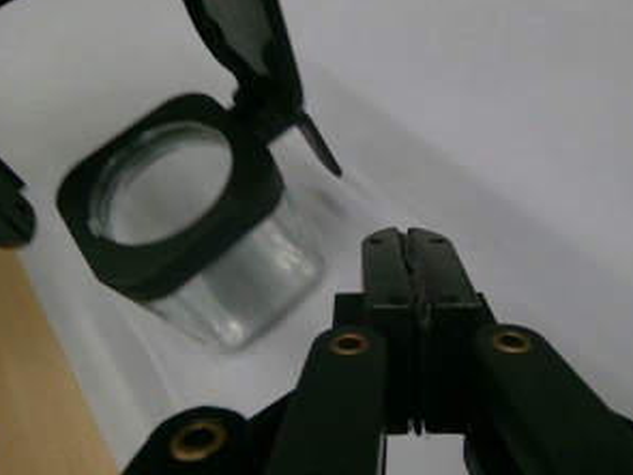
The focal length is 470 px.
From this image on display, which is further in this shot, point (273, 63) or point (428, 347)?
point (273, 63)

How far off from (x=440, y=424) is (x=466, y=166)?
0.190 meters

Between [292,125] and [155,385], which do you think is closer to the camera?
[292,125]

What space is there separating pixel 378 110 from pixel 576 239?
134 mm

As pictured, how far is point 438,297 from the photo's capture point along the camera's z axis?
7.8cm

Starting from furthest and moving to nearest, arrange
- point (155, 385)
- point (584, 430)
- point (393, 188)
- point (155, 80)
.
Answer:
point (155, 80)
point (393, 188)
point (155, 385)
point (584, 430)

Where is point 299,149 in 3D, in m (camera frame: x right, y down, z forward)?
(-0.009, -0.052, 0.280)

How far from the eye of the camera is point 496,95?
26.2 centimetres

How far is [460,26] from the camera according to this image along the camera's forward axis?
298mm

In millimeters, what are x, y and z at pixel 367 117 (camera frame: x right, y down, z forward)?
(31, -72, 278)

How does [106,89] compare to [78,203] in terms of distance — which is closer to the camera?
[78,203]

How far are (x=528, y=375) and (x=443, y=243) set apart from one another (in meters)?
0.045

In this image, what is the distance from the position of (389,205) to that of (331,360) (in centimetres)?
18.3

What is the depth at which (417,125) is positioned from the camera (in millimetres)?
266

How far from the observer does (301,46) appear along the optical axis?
32.5cm

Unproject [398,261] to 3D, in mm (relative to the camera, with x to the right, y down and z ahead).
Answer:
(17, 5, 94)

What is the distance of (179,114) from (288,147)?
0.314 feet

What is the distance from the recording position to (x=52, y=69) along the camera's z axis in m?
0.384

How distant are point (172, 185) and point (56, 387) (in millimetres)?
125

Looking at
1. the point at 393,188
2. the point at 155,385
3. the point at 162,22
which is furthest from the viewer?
the point at 162,22

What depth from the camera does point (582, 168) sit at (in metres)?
0.225

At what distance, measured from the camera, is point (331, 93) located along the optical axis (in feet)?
0.969

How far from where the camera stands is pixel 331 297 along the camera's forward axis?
227mm
